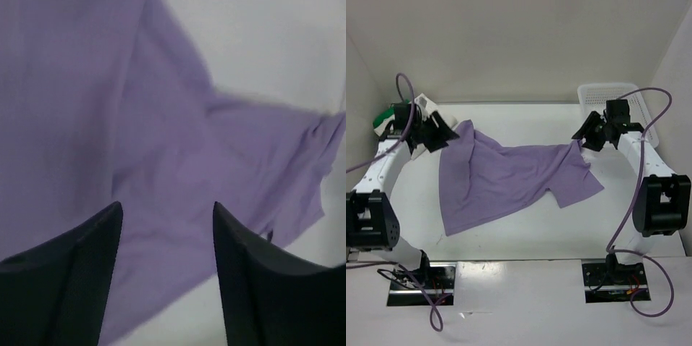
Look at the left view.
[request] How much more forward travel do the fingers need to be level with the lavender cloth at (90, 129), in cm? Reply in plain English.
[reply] Along the tool axis, the lavender cloth at (90, 129) sits beyond the tool tip by 13.6 cm.
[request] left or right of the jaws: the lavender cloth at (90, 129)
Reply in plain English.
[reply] The lateral correction needed for the lavender cloth at (90, 129) is to the left.
